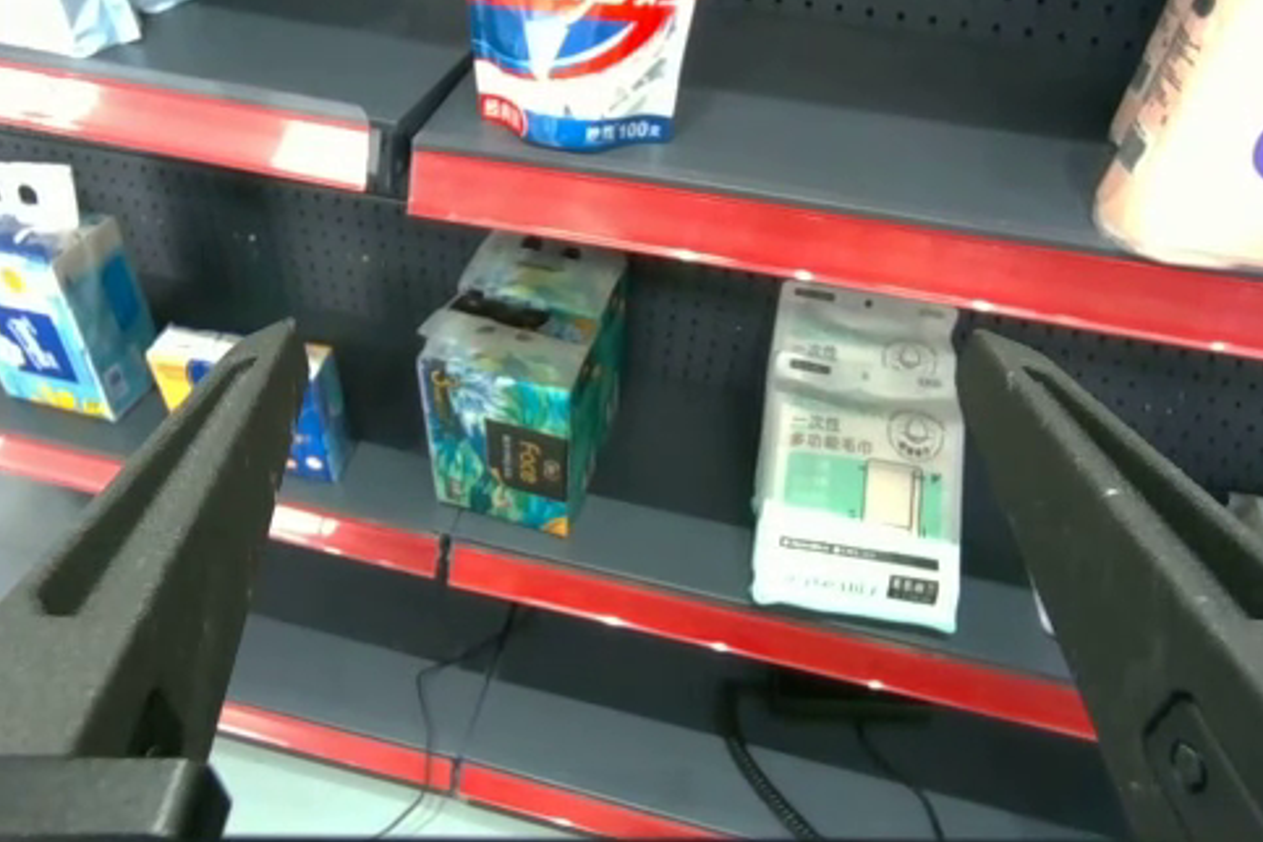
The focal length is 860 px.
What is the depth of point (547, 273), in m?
0.750
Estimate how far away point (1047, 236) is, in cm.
47.1
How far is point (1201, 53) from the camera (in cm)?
41.4
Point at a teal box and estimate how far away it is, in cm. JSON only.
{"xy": [43, 286], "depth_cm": 74.5}
